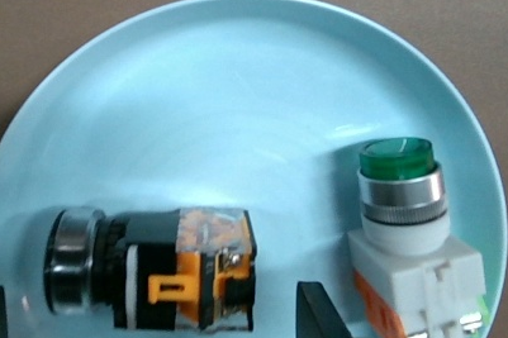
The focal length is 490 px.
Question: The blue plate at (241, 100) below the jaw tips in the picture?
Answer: no

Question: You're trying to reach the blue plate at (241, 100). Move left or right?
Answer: right

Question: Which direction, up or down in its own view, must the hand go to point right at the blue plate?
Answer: up

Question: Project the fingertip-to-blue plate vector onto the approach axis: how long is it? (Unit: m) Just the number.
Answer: 0.017

